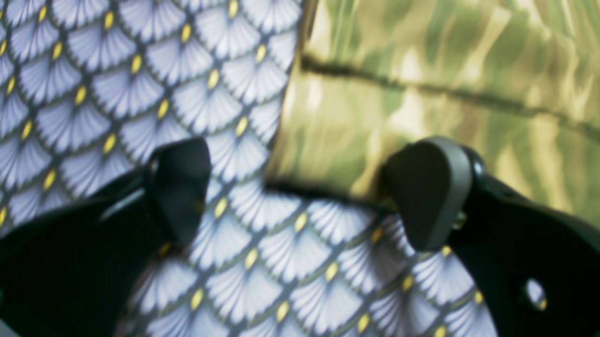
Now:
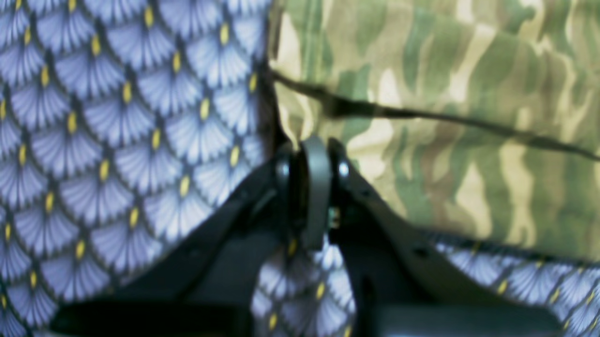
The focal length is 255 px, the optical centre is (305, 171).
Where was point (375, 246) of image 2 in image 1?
on the gripper
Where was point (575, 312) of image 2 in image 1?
out of view
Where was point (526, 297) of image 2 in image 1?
out of view
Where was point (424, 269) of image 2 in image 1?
on the gripper
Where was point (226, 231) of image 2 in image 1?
on the gripper
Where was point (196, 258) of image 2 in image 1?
on the gripper
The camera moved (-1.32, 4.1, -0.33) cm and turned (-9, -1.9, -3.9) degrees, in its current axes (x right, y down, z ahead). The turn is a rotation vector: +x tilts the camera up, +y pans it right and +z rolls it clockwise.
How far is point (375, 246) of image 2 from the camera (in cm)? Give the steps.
Same point in image 1: it moves with the camera, so can't triangulate
Depth by eye ≈ 7.3 cm
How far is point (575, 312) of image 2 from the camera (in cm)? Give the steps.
Same point in image 1: out of view, so can't triangulate
Depth by eye ≈ 13.8 cm
